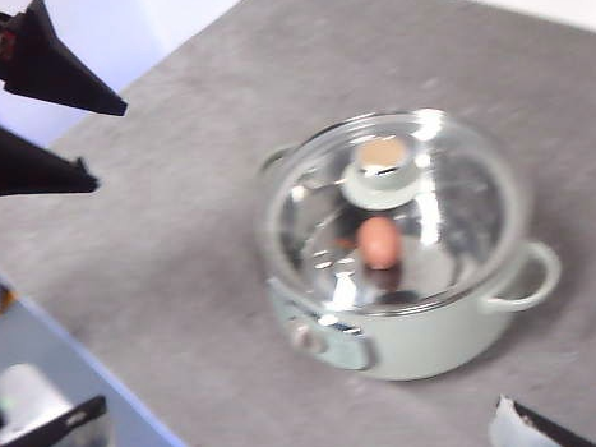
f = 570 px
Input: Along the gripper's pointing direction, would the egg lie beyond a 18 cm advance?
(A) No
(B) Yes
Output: B
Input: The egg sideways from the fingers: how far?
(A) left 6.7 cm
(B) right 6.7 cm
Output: B
